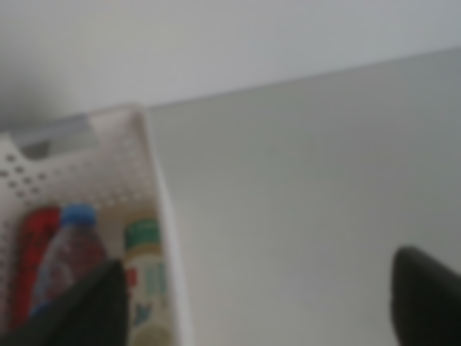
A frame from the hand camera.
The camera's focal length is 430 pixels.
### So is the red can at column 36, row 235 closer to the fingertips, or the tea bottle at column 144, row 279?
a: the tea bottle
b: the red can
a

